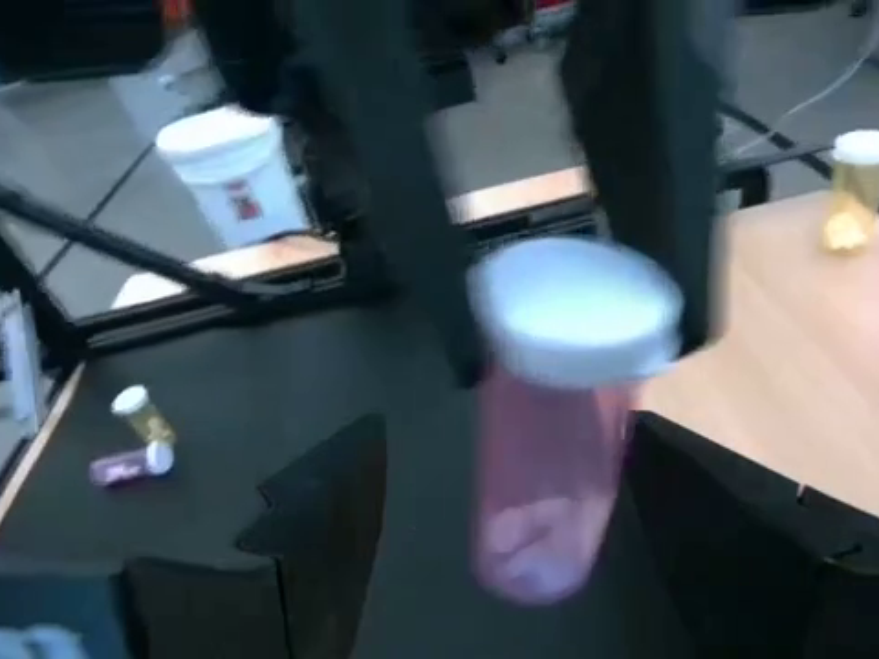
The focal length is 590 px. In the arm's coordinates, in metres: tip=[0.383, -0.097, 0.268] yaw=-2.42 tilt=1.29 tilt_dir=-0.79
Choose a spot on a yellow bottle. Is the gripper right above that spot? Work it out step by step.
Yellow bottle: pixel (857, 187)
Where the gripper would land: (505, 433)
Gap right in the image ≈ 0.188 m
Gap up in the image ≈ 0.212 m
Image right, in the arm's axes = (cos(yaw), sin(yaw)) = (cos(-2.42), sin(-2.42)) = (-0.751, -0.661)
Image up, in the arm's axes = (-sin(yaw), cos(yaw)) = (0.661, -0.751)
Move = gap right × image right + gap up × image up = 0.188 × (-0.751, -0.661) + 0.212 × (0.661, -0.751) = (-0.001, -0.283) m
Goal = tip + move = (0.383, -0.097) + (-0.001, -0.283) = (0.382, -0.380) m
Distance to move = √((-0.001)² + (-0.283)²) = 0.283 m
Lined up (within 0.02 m)? 0.283 ≥ 0.02, so no
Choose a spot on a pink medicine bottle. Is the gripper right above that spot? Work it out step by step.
Pink medicine bottle: pixel (559, 440)
Where the gripper would land: (505, 433)
Gap right in the image ≈ 0.009 m
Gap up in the image ≈ -0.019 m
Image right, in the arm's axes = (cos(yaw), sin(yaw)) = (cos(-2.42), sin(-2.42)) = (-0.751, -0.661)
Image up, in the arm's axes = (-sin(yaw), cos(yaw)) = (0.661, -0.751)
Move = gap right × image right + gap up × image up = 0.009 × (-0.751, -0.661) + (-0.019) × (0.661, -0.751) = (-0.019, 0.008) m
Goal = tip + move = (0.383, -0.097) + (-0.019, 0.008) = (0.364, -0.089) m
Distance to move = √((-0.019)² + 0.008²) = 0.021 m
Lined up (within 0.02 m)? 0.021 ≥ 0.02, so no
